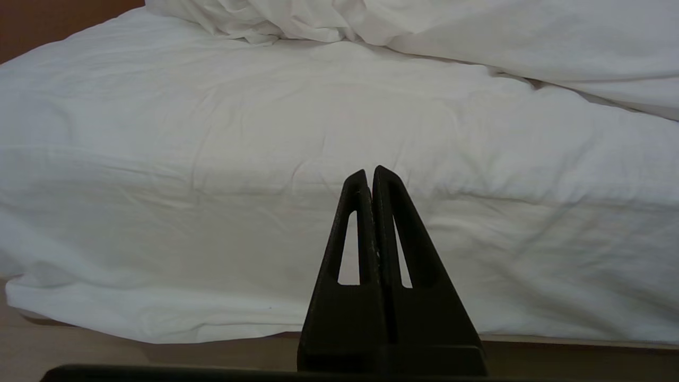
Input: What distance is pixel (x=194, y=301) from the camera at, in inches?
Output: Maybe 19 in.
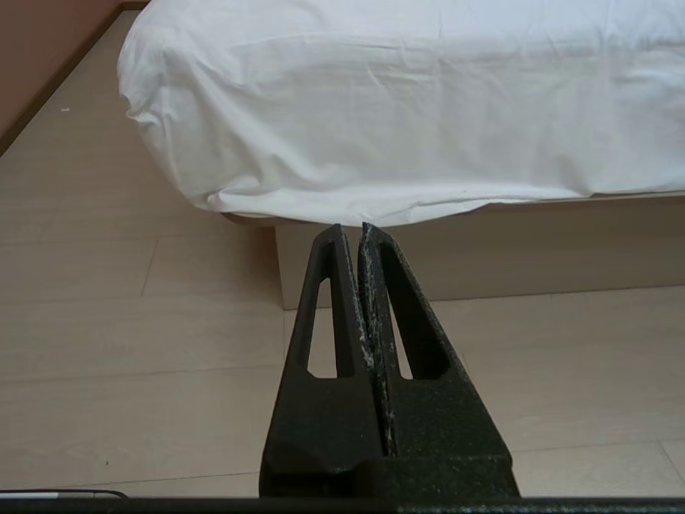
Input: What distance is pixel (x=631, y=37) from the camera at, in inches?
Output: Maybe 24 in.
